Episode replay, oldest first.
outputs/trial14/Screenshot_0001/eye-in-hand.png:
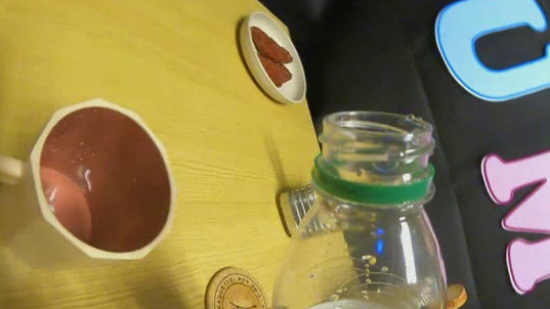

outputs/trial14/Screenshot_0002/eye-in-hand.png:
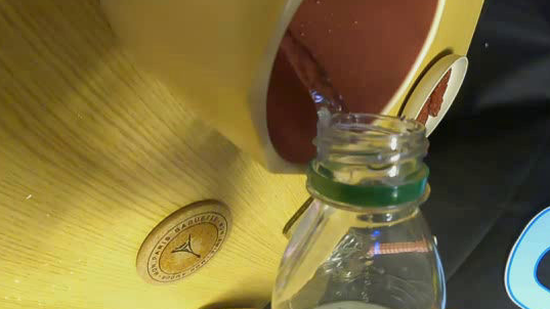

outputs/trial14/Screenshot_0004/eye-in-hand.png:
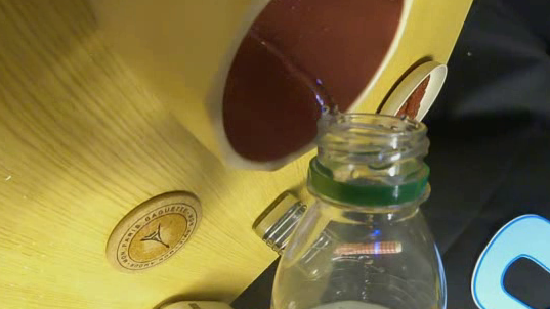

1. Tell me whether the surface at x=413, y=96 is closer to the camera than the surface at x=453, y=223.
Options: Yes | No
Yes
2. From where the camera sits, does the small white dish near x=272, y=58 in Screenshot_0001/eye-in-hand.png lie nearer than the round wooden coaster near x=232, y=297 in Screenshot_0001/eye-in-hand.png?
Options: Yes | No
No
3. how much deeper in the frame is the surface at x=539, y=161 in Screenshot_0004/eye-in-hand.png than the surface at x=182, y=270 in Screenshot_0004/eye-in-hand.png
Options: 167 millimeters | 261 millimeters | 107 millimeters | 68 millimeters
261 millimeters
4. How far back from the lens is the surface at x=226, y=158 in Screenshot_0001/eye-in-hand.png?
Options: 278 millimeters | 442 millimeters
442 millimeters
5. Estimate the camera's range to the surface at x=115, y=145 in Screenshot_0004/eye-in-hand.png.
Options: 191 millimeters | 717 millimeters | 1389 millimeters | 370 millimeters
191 millimeters
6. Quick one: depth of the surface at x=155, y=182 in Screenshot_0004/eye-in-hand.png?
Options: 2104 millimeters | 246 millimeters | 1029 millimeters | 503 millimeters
246 millimeters
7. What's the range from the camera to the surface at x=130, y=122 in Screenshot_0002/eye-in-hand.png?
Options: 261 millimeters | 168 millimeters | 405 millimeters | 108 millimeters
168 millimeters
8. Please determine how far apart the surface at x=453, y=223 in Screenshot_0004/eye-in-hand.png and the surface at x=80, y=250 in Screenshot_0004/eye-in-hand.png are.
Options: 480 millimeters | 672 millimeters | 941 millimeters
672 millimeters
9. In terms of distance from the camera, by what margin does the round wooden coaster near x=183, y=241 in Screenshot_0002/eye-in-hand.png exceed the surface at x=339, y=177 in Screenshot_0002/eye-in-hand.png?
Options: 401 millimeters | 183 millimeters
183 millimeters
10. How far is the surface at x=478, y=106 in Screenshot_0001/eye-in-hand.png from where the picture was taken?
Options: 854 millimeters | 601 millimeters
601 millimeters
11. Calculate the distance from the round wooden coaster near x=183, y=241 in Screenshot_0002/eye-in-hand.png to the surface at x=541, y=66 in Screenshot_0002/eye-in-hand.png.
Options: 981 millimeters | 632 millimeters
981 millimeters
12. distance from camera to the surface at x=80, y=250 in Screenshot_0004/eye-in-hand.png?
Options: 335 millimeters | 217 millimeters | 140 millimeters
217 millimeters
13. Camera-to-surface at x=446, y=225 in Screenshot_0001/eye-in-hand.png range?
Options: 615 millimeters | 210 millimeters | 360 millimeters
615 millimeters
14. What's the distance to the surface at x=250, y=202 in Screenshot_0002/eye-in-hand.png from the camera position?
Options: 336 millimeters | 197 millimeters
336 millimeters
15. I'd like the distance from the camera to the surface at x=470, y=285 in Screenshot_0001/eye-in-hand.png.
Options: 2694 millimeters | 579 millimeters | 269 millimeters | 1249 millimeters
579 millimeters
